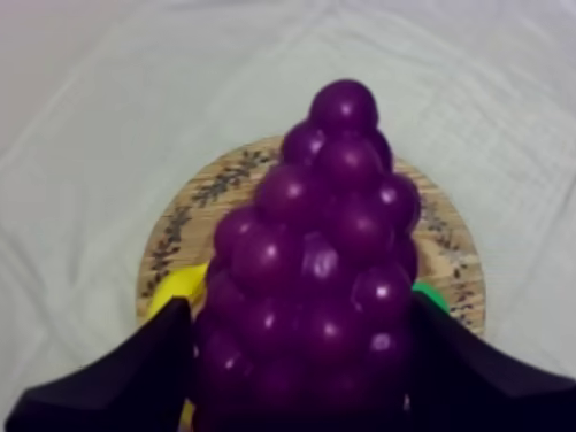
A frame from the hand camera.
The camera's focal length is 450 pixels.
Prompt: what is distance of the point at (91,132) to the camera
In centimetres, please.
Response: 47.9 cm.

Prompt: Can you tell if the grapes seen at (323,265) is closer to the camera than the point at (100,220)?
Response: Yes.

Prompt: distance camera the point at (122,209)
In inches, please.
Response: 17.6 in.

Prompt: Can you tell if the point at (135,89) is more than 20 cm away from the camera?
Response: Yes.

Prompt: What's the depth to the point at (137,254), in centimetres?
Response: 43.0 cm.

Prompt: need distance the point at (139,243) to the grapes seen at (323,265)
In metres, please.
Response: 0.358 m.

